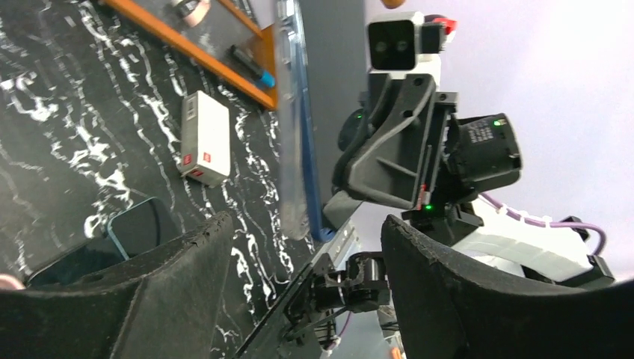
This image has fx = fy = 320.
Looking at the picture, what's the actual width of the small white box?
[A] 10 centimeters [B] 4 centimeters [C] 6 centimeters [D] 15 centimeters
C
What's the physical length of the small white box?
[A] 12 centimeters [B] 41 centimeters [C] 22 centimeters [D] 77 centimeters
A
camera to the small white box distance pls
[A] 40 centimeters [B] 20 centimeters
A
